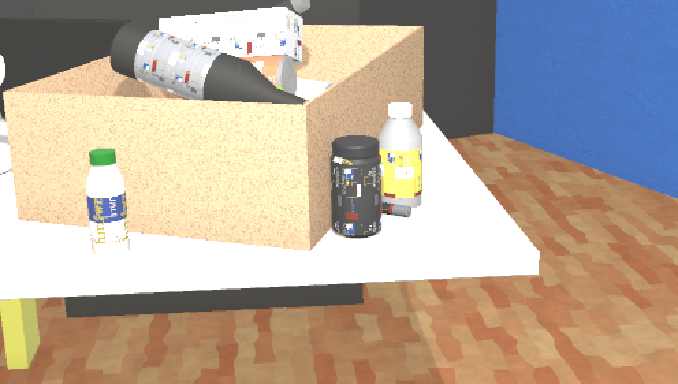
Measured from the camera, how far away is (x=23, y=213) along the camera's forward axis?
3.818 feet

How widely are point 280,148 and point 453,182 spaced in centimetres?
34.5

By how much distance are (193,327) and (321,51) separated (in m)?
1.493

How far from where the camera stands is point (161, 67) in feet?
4.038

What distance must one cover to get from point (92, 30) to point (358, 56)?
0.455 metres

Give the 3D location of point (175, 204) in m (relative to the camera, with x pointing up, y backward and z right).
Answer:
(-0.015, -1.090, -0.195)

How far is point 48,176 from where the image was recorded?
1134 millimetres

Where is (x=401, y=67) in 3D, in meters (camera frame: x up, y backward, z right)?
(0.190, -1.413, 0.095)

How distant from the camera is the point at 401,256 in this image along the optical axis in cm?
103.9

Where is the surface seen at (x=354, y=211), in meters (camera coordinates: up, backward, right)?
(-0.022, -1.074, 0.018)

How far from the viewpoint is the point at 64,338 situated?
280.7 centimetres

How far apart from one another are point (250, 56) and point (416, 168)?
0.335 m

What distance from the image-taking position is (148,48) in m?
1.236

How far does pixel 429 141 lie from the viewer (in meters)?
1.493

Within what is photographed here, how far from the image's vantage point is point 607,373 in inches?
102.12

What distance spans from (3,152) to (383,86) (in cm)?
57.9

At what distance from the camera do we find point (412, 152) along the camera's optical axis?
1.165 m
